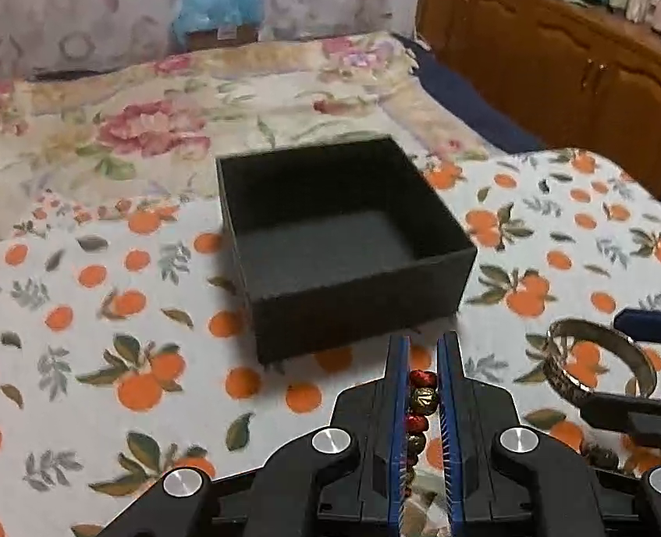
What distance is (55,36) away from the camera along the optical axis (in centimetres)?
160.5

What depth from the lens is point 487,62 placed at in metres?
1.77

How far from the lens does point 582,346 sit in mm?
279

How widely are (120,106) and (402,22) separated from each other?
5.190 ft

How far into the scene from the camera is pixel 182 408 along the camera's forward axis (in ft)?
0.81

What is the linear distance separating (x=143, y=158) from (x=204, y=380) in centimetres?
79.1

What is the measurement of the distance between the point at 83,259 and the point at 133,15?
1.85 m

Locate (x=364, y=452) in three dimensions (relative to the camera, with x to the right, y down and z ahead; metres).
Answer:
(0.005, 0.033, 0.083)

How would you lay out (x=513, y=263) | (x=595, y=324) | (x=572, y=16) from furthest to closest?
(x=572, y=16) → (x=513, y=263) → (x=595, y=324)

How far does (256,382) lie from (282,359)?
0.070 ft

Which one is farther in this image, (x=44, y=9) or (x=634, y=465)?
(x=44, y=9)

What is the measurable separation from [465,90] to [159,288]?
1.18 m

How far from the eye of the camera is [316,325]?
256 millimetres

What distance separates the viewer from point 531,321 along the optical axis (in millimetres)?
294

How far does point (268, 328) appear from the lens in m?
0.25

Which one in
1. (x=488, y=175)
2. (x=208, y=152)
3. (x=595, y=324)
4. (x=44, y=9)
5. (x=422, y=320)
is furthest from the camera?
(x=44, y=9)

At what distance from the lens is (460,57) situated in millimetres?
1929

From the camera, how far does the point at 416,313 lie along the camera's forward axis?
281 mm

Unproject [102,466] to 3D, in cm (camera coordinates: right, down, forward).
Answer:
(-12.3, 10.3, 21.7)

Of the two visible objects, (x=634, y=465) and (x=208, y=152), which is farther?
(x=208, y=152)

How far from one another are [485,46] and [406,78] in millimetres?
733

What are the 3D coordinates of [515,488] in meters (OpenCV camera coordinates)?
(0.029, 0.037, 0.069)
